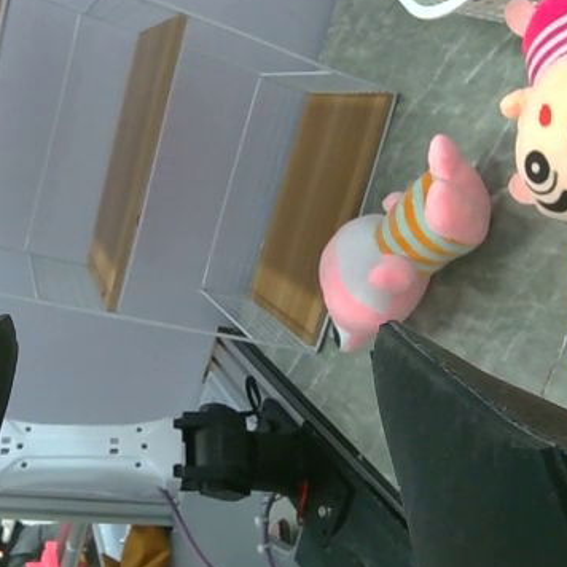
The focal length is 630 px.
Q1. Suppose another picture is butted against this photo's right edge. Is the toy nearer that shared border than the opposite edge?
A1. yes

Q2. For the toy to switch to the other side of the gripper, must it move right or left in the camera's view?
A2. left

